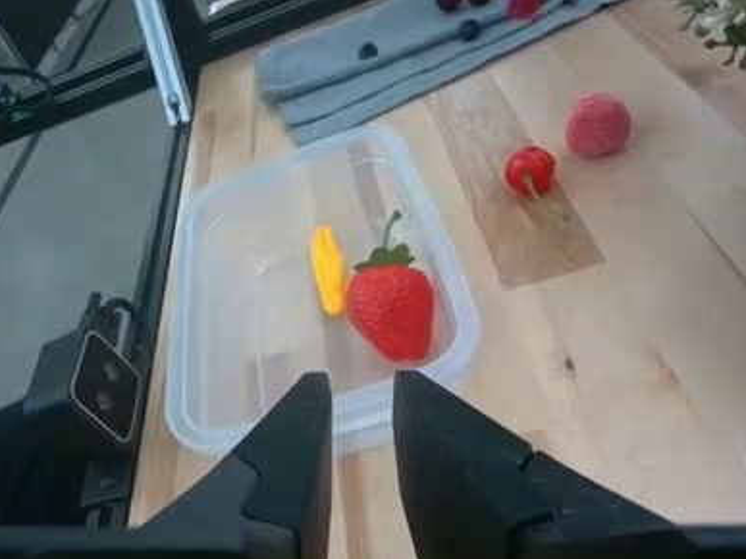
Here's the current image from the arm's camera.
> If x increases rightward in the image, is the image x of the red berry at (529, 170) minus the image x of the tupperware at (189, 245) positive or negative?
positive
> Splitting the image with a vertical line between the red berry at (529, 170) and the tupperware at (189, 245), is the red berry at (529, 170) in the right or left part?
right
